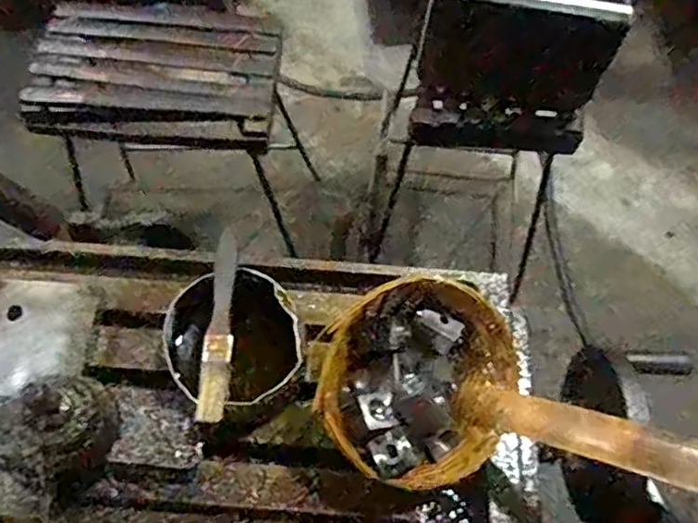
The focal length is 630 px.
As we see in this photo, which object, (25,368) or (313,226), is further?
(313,226)

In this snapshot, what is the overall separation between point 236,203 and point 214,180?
75mm

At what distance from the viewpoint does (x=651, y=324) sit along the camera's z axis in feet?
4.839

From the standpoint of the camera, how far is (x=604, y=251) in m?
1.524

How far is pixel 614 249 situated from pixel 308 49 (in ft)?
3.398

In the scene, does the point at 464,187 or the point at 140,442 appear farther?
the point at 464,187

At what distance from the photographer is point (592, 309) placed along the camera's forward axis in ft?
4.934

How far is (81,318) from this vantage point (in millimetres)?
507

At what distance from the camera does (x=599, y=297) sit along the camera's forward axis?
150.7cm

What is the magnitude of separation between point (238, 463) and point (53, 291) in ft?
0.689

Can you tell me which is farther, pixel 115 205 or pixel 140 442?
pixel 115 205

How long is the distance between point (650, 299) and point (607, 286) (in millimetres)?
98

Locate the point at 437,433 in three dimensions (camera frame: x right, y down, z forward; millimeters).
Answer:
(63, 122, 447)

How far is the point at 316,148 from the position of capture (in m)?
1.676

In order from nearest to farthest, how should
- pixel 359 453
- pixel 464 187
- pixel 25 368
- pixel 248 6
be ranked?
pixel 359 453, pixel 25 368, pixel 464 187, pixel 248 6

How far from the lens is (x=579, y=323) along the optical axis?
1.502 m

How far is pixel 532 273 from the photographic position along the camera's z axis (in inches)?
59.83

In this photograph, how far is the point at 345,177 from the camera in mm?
1672

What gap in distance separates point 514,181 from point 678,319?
19.54 inches

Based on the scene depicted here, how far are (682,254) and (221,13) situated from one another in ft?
4.645

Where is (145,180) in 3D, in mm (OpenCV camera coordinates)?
(-485, -193, 1490)

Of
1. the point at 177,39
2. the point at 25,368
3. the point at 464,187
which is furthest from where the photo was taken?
the point at 464,187

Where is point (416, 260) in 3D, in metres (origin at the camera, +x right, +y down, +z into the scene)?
(0.169, -0.004, 1.585)
